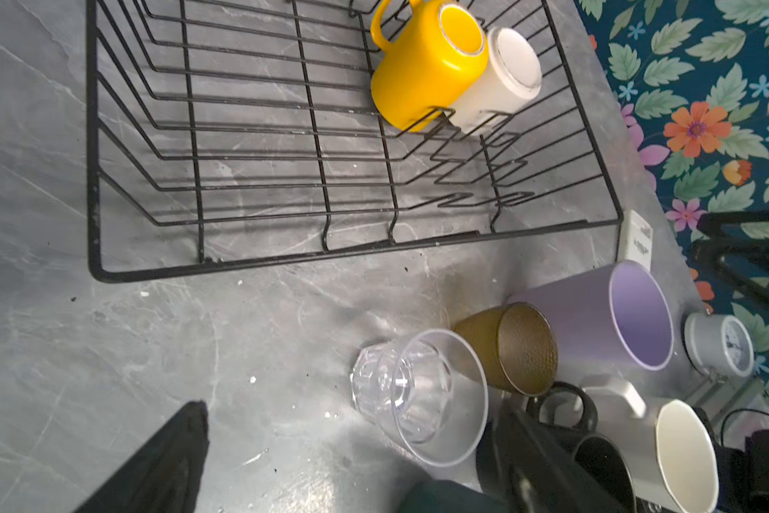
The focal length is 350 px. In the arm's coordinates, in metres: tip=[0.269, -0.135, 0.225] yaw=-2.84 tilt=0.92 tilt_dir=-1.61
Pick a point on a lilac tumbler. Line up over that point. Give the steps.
Lilac tumbler: pixel (605, 312)
Spot straight below the gripper: (241, 392)
Error right in the picture: about 0.270 m
Error up in the picture: about 0.052 m
Picture right, in the arm's axes = (cos(yaw), sin(yaw)) = (cos(-2.84), sin(-2.84)) = (-0.955, -0.297)
Picture up, in the arm's axes = (-sin(yaw), cos(yaw)) = (0.297, -0.955)
Move = error right * picture right + error up * picture up = 0.270 * (-0.955, -0.297) + 0.052 * (0.297, -0.955) = (-0.242, -0.130) m
Target = tip + move = (0.269, -0.135) + (-0.242, -0.130) = (0.027, -0.265) m
Length of the move = sqrt((-0.242)^2 + (-0.130)^2) = 0.275 m
Lined up before moving (within 0.02 m)? 0.275 >= 0.02, so no
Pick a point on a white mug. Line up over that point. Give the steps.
White mug: pixel (657, 432)
Spot straight below the gripper: (241, 392)
Error right in the picture: about 0.332 m
Error up in the picture: about -0.035 m
Picture right, in the arm's axes = (cos(yaw), sin(yaw)) = (cos(-2.84), sin(-2.84)) = (-0.955, -0.297)
Picture up, in the arm's axes = (-sin(yaw), cos(yaw)) = (0.297, -0.955)
Move = error right * picture right + error up * picture up = 0.332 * (-0.955, -0.297) + (-0.035) * (0.297, -0.955) = (-0.327, -0.065) m
Target = tip + move = (0.269, -0.135) + (-0.327, -0.065) = (-0.058, -0.200) m
Length of the move = sqrt((-0.327)^2 + (-0.065)^2) = 0.333 m
Lined up before moving (within 0.02 m)? 0.333 >= 0.02, so no
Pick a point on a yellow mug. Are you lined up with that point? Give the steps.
Yellow mug: pixel (434, 61)
Spot straight below the gripper: (241, 392)
Error right in the picture: about 0.118 m
Error up in the picture: about 0.244 m
Picture right, in the arm's axes = (cos(yaw), sin(yaw)) = (cos(-2.84), sin(-2.84)) = (-0.955, -0.297)
Picture up, in the arm's axes = (-sin(yaw), cos(yaw)) = (0.297, -0.955)
Move = error right * picture right + error up * picture up = 0.118 * (-0.955, -0.297) + 0.244 * (0.297, -0.955) = (-0.040, -0.268) m
Target = tip + move = (0.269, -0.135) + (-0.040, -0.268) = (0.229, -0.403) m
Length of the move = sqrt((-0.040)^2 + (-0.268)^2) = 0.271 m
Lined up (within 0.02 m)? 0.271 >= 0.02, so no
